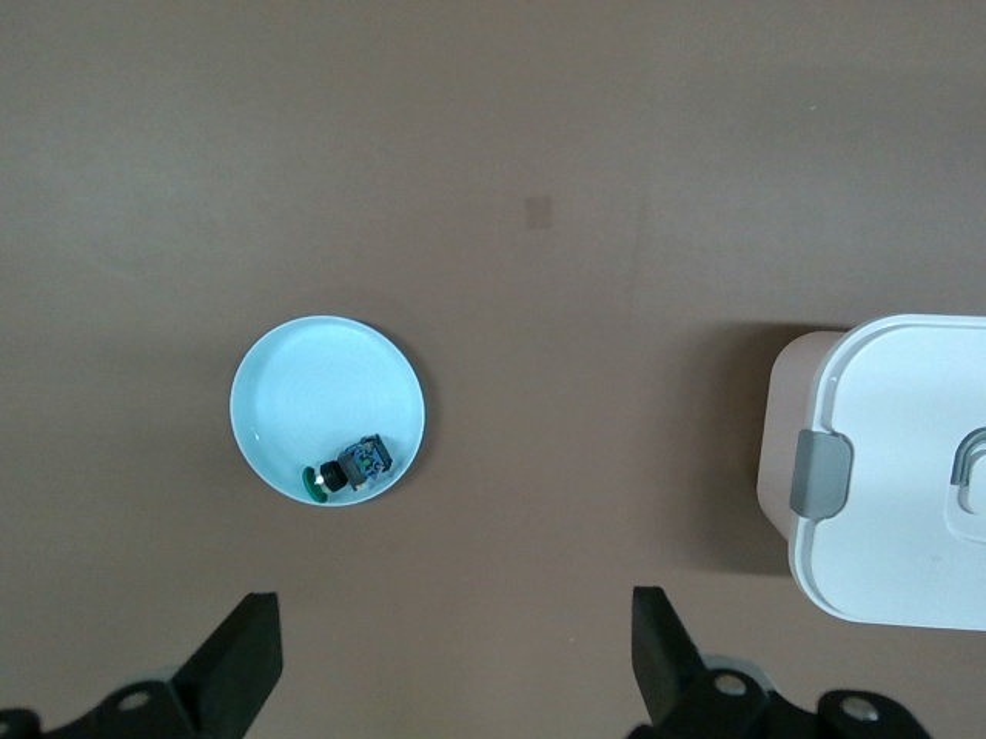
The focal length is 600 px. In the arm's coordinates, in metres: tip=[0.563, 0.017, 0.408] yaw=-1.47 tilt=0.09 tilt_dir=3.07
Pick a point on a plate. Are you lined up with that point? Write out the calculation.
Plate: at (324, 384)
Going straight down, the gripper lands at: (493, 366)
Gap right in the picture ~ -0.163 m
Gap up in the picture ~ -0.014 m
Picture right, in the arm's axes = (cos(yaw), sin(yaw)) = (cos(-1.47), sin(-1.47)) = (0.101, -0.995)
Picture up, in the arm's axes = (-sin(yaw), cos(yaw)) = (0.995, 0.101)
Move = gap right * picture right + gap up * picture up = -0.163 * (0.101, -0.995) + (-0.014) * (0.995, 0.101) = (-0.030, 0.161) m
New position = tip + move = (0.563, 0.017) + (-0.030, 0.161) = (0.533, 0.178) m
Length of the move = sqrt((-0.030)**2 + 0.161**2) = 0.164 m
Lined up (within 0.02 m)? 0.164 >= 0.02, so no
